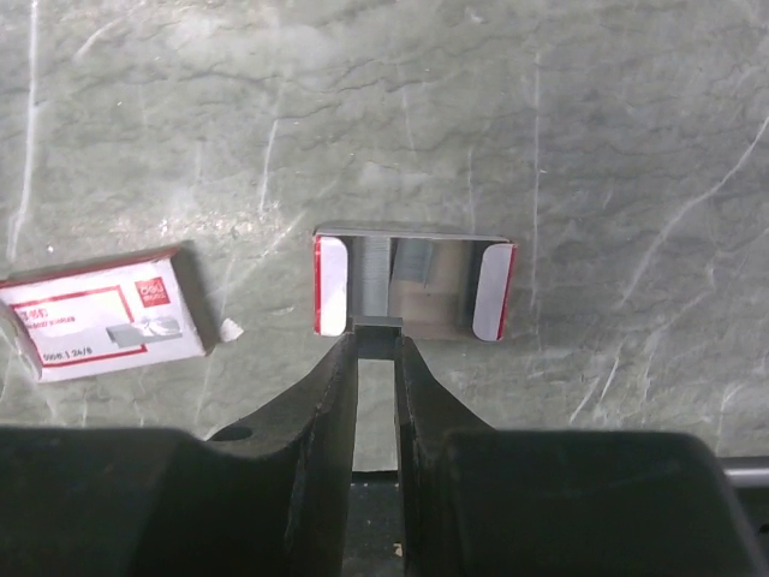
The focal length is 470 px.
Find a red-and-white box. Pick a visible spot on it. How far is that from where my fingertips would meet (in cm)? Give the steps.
Where the fingertips would meet: at (376, 344), depth: about 14.9 cm
Red-and-white box: at (108, 315), depth: about 16.6 cm
Forward = object depth - fingertip depth = 16.6 - 14.9 = 1.7 cm
Right of the fingertips: about -9.5 cm
Down from the fingertips: about -0.8 cm
Straight-line distance = sqrt(forward^2 + right^2 + down^2) = sqrt(1.7^2 + (-9.5)^2 + (-0.8)^2) = 9.7 cm
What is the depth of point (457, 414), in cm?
8.5
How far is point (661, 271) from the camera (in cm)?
17.6
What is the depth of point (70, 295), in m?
0.164
